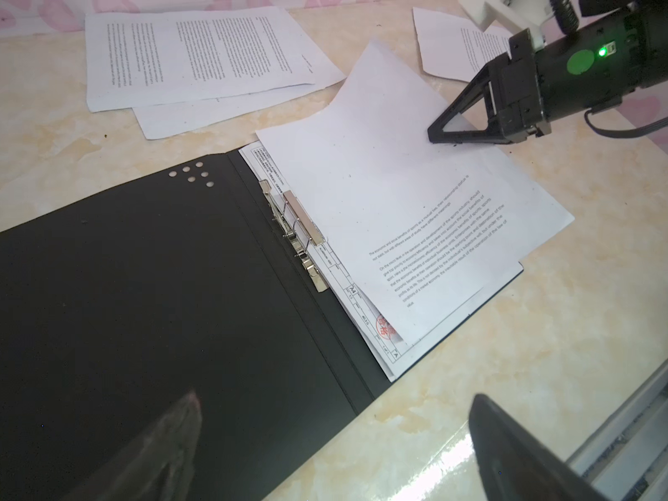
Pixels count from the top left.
Depth of the white sheet located at (374,174) from the viewer (inches)? Answer in a sentence. -> I'd estimate 14.1 inches.
Depth order question: does the spot at (34,233) come after the spot at (625,288) going away from the camera? Answer yes or no. -> No
How far is the spot at (380,287) from where the picture was taken (inches)? Tell me briefly. -> 11.5 inches.
Is the separation between the spot at (417,218) and the camera under 6 inches? Answer yes or no. -> No
Could you estimate how far the spot at (398,350) is from the camera (inches)? Answer in a sentence. -> It's 10.5 inches away.
Using depth, how far is the white sheet located at (374,174) from the spot at (631,196) (inches)? Tell me briefly. -> 15.6 inches
